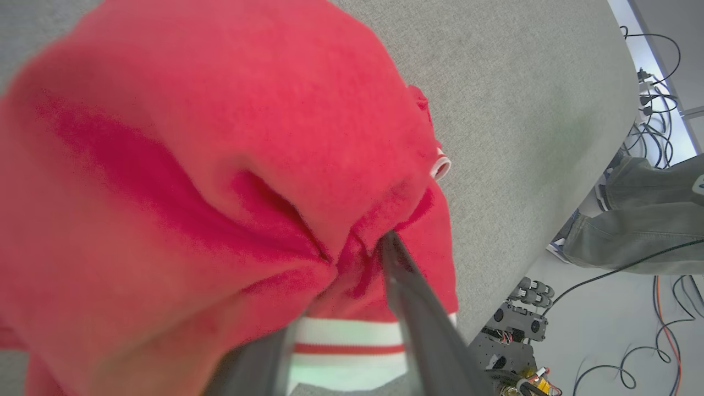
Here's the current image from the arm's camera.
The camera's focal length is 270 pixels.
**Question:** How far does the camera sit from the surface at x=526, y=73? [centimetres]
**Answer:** 26.5cm

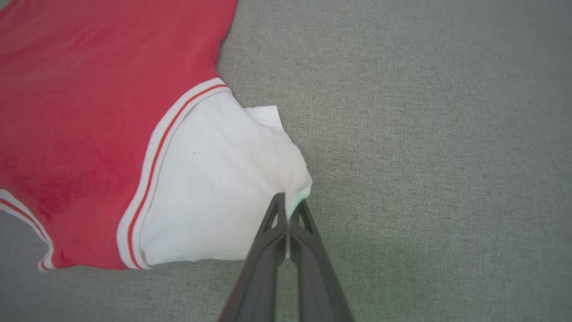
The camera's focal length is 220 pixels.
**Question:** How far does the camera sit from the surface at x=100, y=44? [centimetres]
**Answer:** 20.9cm

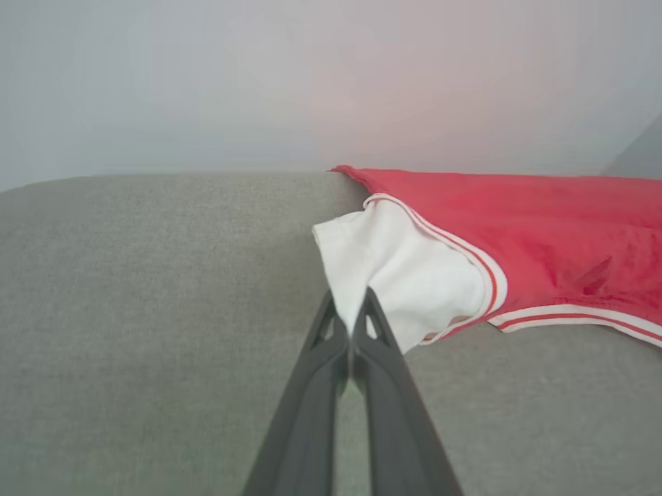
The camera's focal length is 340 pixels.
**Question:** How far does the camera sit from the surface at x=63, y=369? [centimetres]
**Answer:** 20.4cm

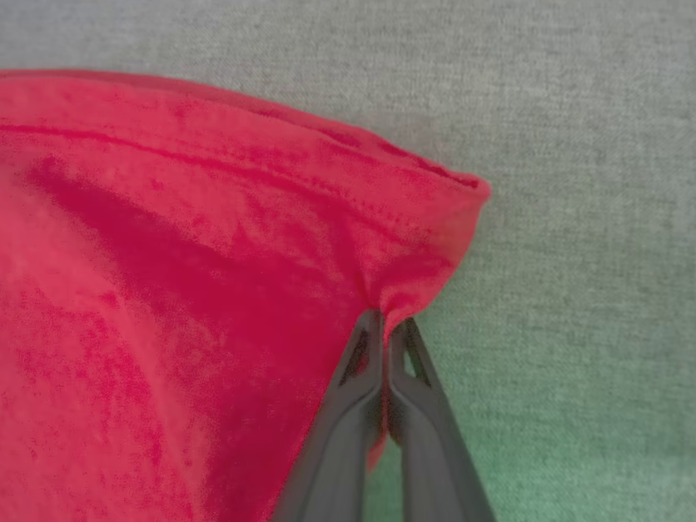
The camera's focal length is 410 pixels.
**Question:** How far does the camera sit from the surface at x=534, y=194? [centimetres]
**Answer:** 10.3cm

